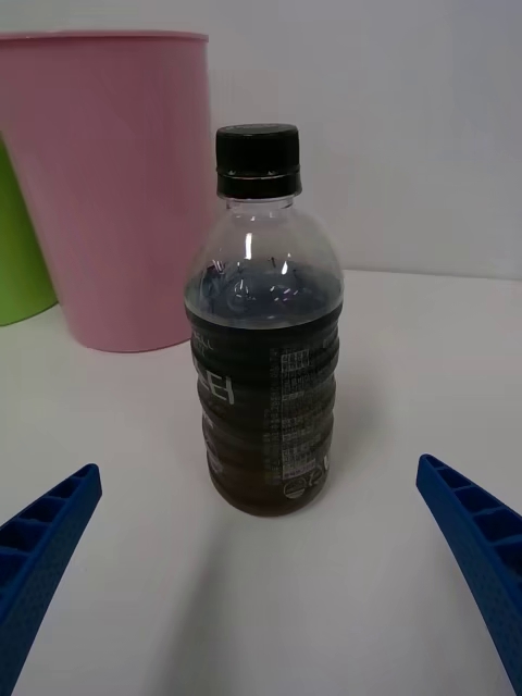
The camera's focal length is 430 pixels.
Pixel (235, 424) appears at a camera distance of 191 mm.
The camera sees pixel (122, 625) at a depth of 185 mm.
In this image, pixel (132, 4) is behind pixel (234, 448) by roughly 194 mm.
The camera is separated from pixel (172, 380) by 333 mm.
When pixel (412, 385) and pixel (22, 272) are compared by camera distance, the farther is pixel (22, 272).
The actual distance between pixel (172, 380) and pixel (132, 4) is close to 356 mm.
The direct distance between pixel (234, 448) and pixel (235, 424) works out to 17 mm.
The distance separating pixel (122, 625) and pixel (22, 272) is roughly 338 mm.
